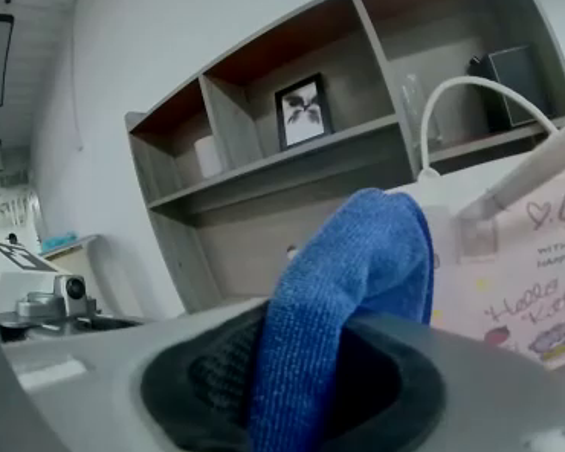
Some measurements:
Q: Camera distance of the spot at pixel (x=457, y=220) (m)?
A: From the viewpoint of this photo, the spot at pixel (x=457, y=220) is 0.148 metres away.
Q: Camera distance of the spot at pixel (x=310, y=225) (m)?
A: From the viewpoint of this photo, the spot at pixel (x=310, y=225) is 0.529 metres away.
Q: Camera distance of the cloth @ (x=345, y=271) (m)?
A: From the viewpoint of this photo, the cloth @ (x=345, y=271) is 0.080 metres away.
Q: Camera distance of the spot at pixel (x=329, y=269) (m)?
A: From the viewpoint of this photo, the spot at pixel (x=329, y=269) is 0.081 metres away.
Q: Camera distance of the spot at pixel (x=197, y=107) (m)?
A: From the viewpoint of this photo, the spot at pixel (x=197, y=107) is 0.531 metres away.
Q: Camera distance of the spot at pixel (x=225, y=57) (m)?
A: From the viewpoint of this photo, the spot at pixel (x=225, y=57) is 0.344 metres away.
